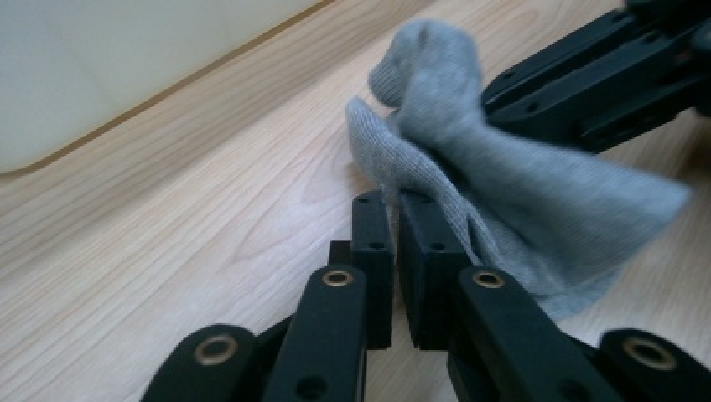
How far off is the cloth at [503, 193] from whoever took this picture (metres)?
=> About 0.083 m.
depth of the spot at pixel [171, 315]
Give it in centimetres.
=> Approximately 11.0 cm.
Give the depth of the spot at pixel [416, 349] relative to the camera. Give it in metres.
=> It's 0.105 m away.
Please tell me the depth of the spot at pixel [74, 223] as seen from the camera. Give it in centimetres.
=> Around 12.7 cm.
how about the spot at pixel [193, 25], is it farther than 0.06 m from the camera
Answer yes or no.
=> Yes.
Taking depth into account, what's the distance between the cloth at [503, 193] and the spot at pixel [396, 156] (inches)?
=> 1.0 in
